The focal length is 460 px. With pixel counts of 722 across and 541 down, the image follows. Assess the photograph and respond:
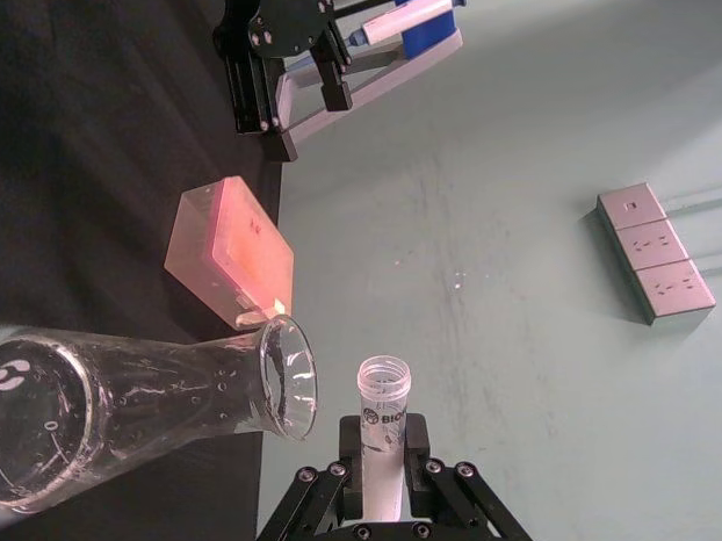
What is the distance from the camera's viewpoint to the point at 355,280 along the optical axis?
914mm

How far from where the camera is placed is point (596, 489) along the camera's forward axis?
0.625m

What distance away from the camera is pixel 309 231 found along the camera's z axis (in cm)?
101.3

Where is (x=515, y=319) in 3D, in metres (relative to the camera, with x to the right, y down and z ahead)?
(0.266, 0.085, 0.783)

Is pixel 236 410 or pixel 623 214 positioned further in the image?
pixel 623 214

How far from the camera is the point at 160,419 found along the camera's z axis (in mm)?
156

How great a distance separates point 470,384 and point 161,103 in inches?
23.69

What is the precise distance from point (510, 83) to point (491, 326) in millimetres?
626

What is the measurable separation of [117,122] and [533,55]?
1065 millimetres

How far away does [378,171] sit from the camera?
3.426 ft

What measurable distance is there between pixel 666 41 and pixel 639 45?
0.180 ft

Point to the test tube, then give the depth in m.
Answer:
(385, 418), 0.144 m

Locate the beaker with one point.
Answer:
[144,396]

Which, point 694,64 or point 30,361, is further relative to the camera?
point 694,64

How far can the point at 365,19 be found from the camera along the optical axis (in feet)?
4.510

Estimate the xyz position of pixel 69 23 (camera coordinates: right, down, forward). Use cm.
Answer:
(-18.9, -16.0, 29.3)

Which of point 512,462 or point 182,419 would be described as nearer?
point 182,419

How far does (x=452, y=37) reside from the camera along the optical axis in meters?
0.556

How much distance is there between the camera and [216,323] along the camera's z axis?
1.300 feet
